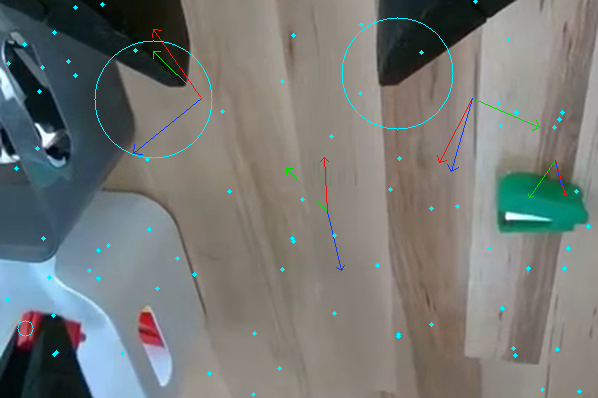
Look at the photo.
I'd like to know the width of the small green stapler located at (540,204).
26 mm
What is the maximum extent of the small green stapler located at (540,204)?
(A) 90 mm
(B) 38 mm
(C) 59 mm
B
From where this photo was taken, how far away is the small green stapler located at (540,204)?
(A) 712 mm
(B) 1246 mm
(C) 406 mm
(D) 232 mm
D
